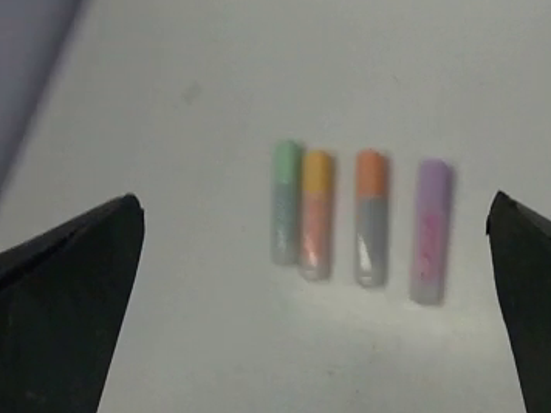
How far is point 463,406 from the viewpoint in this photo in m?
0.453

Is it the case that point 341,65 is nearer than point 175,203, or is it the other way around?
point 341,65

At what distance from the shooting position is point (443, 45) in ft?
1.796

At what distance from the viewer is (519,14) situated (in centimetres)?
51.8

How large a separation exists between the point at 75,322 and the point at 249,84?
55.2 centimetres

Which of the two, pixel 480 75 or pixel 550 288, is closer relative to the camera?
pixel 550 288

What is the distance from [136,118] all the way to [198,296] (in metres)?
0.240

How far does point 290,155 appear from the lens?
578 mm

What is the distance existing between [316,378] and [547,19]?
367 mm

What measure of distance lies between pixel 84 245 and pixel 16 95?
781 mm

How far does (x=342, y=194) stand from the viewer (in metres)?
0.556

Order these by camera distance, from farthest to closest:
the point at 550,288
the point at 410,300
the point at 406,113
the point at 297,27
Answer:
the point at 297,27
the point at 406,113
the point at 410,300
the point at 550,288

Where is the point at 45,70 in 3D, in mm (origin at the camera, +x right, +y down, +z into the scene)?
(-316, -189, 855)

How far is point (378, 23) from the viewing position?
1.943 feet

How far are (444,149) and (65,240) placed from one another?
1.454 ft

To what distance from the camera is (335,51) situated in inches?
23.92

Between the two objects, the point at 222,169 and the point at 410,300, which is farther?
the point at 222,169

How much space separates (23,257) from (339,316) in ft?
1.419

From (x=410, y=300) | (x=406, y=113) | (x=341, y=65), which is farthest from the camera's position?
(x=341, y=65)

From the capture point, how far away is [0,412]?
9.7 cm

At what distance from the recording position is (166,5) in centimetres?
76.2

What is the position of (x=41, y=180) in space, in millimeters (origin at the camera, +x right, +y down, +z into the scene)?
(-284, -34, 771)

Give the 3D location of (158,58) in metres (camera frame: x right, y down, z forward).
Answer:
(-0.141, -0.180, 0.737)
